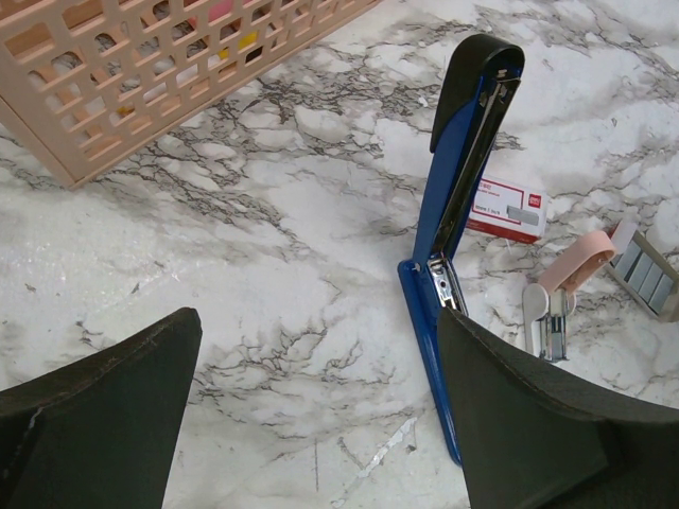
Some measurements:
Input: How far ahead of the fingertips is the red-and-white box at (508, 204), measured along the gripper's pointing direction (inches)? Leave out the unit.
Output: 6.6
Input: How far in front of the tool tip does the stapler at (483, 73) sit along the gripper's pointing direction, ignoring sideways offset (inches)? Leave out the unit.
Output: 4.3
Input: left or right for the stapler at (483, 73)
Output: right
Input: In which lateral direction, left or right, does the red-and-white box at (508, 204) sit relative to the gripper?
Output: right
